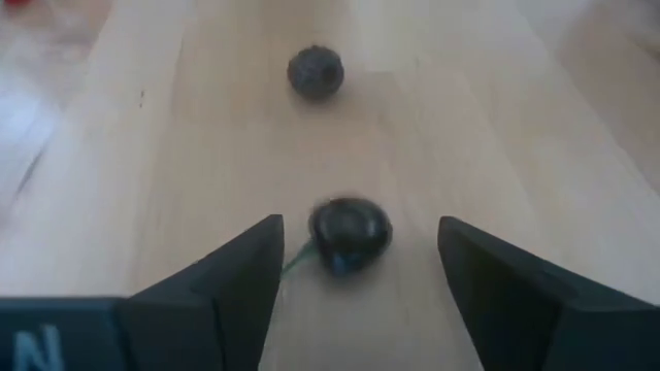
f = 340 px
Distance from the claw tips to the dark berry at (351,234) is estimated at 1.7 centimeters.
